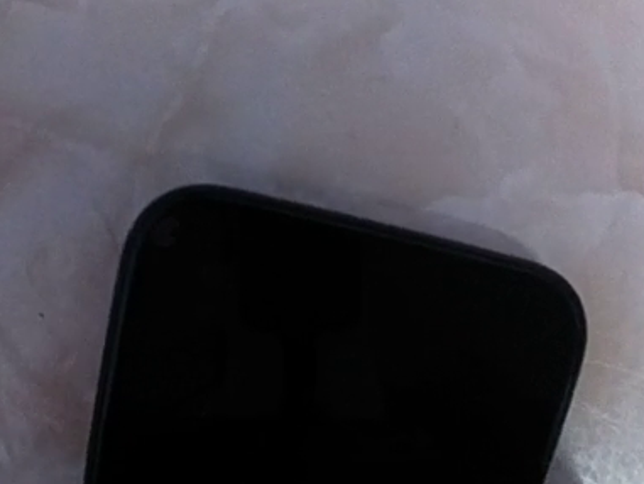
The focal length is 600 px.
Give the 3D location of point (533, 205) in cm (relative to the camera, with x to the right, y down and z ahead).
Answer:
(3.3, -0.6, 9.1)

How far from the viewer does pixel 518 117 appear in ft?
0.295

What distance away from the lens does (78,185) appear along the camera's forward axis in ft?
0.292

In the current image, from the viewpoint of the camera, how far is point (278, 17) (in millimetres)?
88

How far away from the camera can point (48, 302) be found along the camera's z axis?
9.0 centimetres

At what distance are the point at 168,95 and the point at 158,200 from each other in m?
0.017

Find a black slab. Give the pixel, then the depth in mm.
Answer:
(325, 432), 89 mm

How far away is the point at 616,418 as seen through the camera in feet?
0.305

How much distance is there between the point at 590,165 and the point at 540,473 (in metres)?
0.052

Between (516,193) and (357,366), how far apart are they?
36mm

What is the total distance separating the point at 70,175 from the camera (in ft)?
0.292

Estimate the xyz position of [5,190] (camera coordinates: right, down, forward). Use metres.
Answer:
(-0.052, -0.009, 0.089)

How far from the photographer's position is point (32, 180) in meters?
0.089

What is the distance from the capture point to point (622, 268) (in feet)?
0.300

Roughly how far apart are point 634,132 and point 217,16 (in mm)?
71
